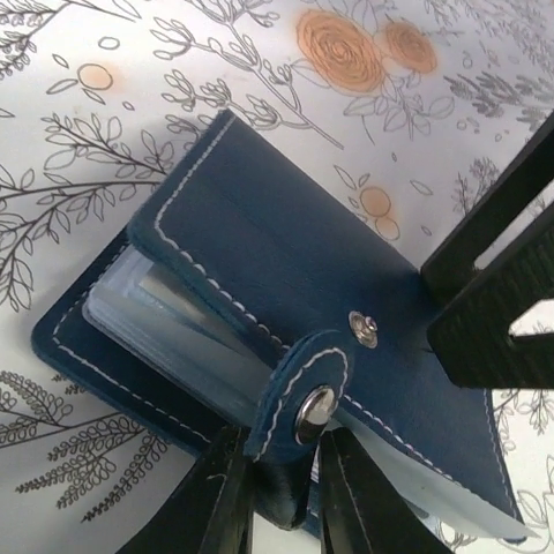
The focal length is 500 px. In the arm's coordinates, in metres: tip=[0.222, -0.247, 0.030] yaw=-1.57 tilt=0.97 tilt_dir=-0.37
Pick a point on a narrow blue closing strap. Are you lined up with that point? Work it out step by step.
Narrow blue closing strap: pixel (297, 387)
Where the gripper would land, going straight down: (288, 456)
Error right in the picture ≈ -0.011 m
Error up in the picture ≈ 0.007 m
Picture right, in the arm's axes = (cos(yaw), sin(yaw)) = (cos(-1.57), sin(-1.57)) = (0.001, -1.000)
Picture up, in the arm's axes = (-sin(yaw), cos(yaw)) = (1.000, 0.001)
Move = error right × picture right + error up × picture up = -0.011 × (0.001, -1.000) + 0.007 × (1.000, 0.001) = (0.007, 0.011) m
Goal = tip + move = (0.222, -0.247) + (0.007, 0.011) = (0.229, -0.236) m
Length of the move = √(0.007² + 0.011²) = 0.013 m
Lined up (within 0.02 m)? 0.013 < 0.02, so yes
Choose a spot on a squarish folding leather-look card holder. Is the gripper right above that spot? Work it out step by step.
Squarish folding leather-look card holder: pixel (284, 255)
Where the gripper would land, going straight down: (288, 456)
Error right in the picture ≈ -0.005 m
Error up in the picture ≈ 0.037 m
Picture right, in the arm's axes = (cos(yaw), sin(yaw)) = (cos(-1.57), sin(-1.57)) = (0.001, -1.000)
Picture up, in the arm's axes = (-sin(yaw), cos(yaw)) = (1.000, 0.001)
Move = error right × picture right + error up × picture up = -0.005 × (0.001, -1.000) + 0.037 × (1.000, 0.001) = (0.037, 0.005) m
Goal = tip + move = (0.222, -0.247) + (0.037, 0.005) = (0.259, -0.242) m
Length of the move = √(0.037² + 0.005²) = 0.037 m
Lined up (within 0.02 m)? 0.037 ≥ 0.02, so no
